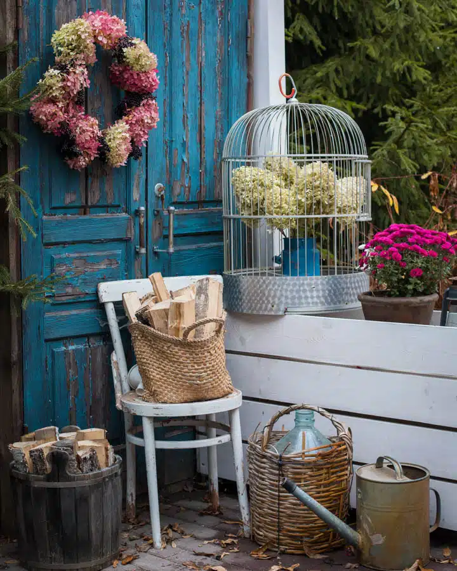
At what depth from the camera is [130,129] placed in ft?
21.0

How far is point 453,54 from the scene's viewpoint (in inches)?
440

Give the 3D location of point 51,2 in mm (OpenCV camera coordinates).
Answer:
(-752, -1198, 6068)

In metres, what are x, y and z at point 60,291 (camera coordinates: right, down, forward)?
(-0.73, 0.03, 6.25)

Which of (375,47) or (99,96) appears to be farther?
(375,47)

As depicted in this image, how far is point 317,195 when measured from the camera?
22.3 ft

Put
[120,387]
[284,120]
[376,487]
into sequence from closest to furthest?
[376,487]
[120,387]
[284,120]

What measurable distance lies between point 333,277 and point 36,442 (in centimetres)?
178

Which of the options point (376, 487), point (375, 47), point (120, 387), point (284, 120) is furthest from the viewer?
point (375, 47)

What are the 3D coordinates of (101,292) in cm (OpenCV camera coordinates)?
(-57, 3, 644)

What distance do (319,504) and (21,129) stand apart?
197 centimetres

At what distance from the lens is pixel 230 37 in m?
7.61

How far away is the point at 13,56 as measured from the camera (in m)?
5.86

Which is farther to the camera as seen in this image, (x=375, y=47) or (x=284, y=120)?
(x=375, y=47)

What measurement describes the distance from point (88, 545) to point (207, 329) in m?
1.11

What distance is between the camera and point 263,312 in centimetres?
669

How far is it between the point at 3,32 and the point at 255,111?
174 centimetres

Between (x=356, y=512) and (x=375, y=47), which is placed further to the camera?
(x=375, y=47)

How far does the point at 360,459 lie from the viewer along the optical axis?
20.4 feet

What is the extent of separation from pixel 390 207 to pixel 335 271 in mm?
3298

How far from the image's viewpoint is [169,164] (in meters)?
7.09

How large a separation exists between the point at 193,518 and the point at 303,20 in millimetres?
5283

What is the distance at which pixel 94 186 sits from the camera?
647cm
